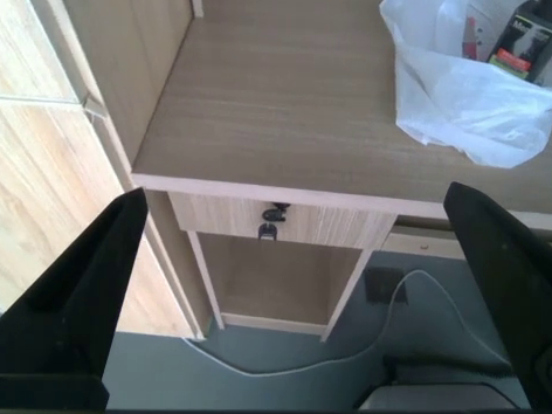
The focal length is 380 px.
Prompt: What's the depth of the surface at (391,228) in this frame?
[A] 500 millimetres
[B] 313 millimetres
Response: A

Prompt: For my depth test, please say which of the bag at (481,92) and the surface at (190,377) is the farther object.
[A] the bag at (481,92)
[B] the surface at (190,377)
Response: B

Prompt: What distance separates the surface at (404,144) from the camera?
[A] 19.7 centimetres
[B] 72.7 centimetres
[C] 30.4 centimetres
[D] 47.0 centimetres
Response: D

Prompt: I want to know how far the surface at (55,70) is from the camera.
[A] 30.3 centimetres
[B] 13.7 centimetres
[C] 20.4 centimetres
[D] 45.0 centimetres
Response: A

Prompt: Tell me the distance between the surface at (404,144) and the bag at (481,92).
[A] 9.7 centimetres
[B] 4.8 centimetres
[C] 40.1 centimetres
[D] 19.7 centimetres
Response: A

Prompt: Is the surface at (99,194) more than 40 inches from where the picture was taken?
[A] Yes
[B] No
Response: B

